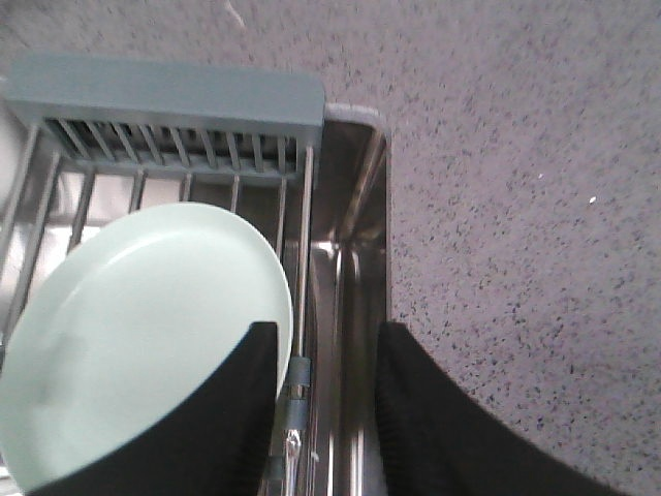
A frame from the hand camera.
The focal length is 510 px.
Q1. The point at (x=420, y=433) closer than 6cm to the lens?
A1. no

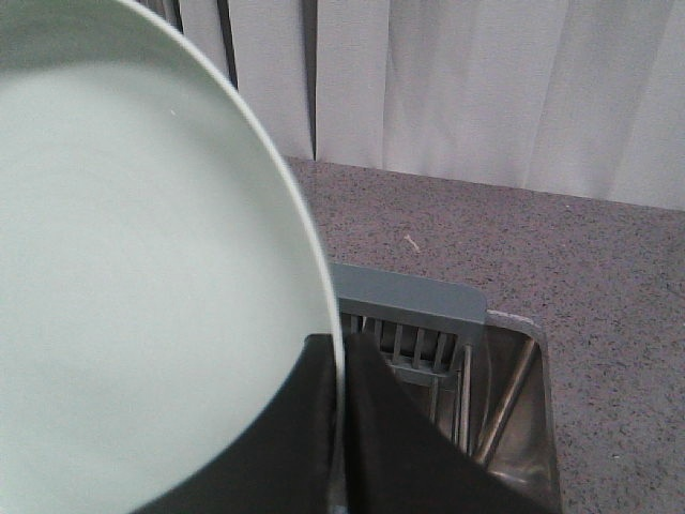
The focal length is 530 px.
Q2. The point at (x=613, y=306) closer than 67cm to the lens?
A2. yes

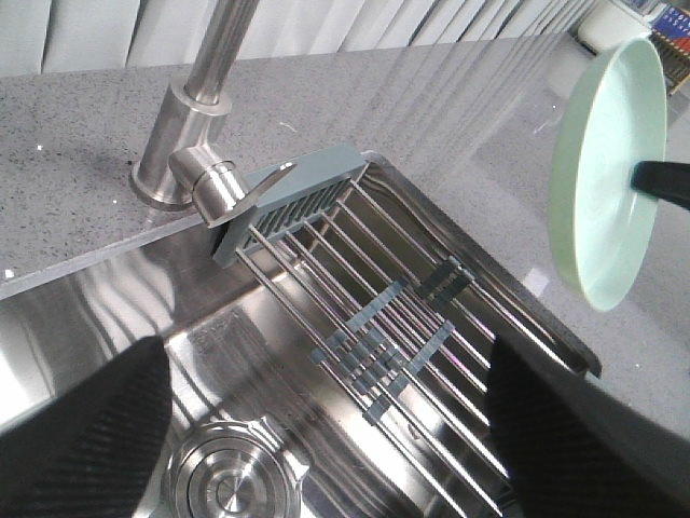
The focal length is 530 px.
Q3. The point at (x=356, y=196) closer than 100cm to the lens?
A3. yes

